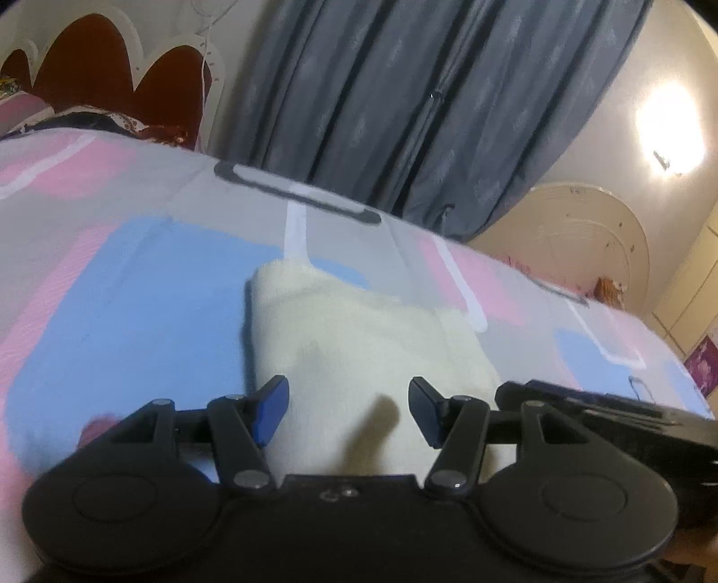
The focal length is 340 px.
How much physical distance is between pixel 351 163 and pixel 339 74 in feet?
1.18

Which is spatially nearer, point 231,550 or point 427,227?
point 231,550

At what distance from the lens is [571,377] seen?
1.184 feet

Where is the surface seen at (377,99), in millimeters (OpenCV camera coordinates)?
(102, -761, 1077)

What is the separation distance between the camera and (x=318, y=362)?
184 mm

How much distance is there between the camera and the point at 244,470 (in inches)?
2.49

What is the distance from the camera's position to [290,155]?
45.22 inches

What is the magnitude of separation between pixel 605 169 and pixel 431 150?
3.436 feet

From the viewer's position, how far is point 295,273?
0.802ft

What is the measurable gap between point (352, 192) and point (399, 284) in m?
1.04

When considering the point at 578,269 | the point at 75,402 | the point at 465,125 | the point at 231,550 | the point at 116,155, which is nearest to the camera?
the point at 231,550

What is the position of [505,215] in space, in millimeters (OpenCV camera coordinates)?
(727, -411, 1412)

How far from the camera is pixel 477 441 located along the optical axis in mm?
76

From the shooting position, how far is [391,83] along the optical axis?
104.2 centimetres

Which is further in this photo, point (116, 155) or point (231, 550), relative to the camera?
point (116, 155)

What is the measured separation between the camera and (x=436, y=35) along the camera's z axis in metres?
0.92

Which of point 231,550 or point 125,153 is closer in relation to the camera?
point 231,550

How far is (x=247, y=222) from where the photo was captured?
1.094 feet

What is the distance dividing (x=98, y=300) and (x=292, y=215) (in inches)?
9.89

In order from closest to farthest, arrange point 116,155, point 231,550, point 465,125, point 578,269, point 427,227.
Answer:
point 231,550
point 116,155
point 465,125
point 427,227
point 578,269

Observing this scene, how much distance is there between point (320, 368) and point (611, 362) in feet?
1.90

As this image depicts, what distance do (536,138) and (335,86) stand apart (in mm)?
852

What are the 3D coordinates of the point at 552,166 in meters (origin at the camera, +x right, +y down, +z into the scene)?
(0.965, -0.653, 1.284)
